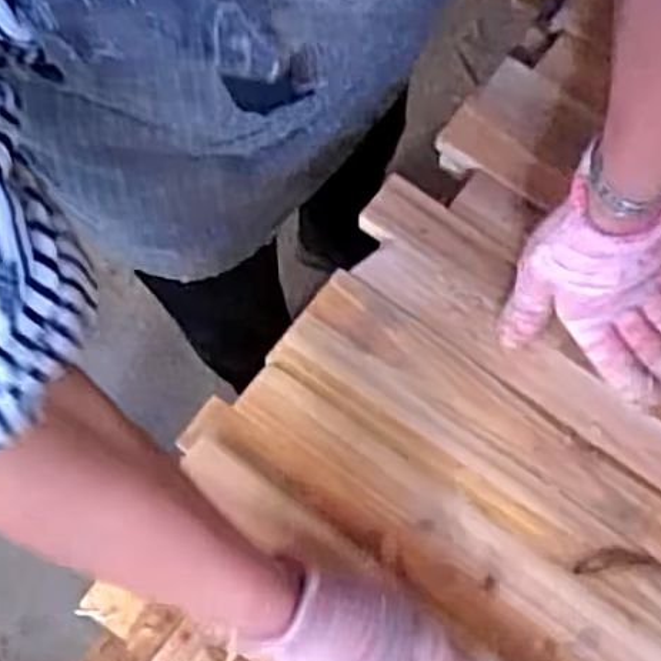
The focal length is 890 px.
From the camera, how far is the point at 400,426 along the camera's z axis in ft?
1.979

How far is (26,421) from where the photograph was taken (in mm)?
353

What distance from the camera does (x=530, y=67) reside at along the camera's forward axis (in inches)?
27.68

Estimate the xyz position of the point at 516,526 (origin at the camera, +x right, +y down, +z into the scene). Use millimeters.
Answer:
(125, 132, 584)

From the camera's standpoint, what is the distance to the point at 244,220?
0.734 meters

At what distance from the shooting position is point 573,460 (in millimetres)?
602

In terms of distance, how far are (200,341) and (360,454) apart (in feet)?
1.079

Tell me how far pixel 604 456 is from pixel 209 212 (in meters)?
0.335

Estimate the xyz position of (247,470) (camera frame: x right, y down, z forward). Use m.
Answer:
(-0.054, 0.092, 0.570)

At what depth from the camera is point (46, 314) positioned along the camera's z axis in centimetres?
33.2

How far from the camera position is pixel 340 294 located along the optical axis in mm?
639

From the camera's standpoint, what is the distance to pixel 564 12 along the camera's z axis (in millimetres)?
710

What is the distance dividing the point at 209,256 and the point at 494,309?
251 mm

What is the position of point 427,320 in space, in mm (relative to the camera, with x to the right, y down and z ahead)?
(68, -5, 634)

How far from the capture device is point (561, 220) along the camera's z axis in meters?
0.555

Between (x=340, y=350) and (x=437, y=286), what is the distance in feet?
0.278

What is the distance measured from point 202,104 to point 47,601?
93.2 centimetres
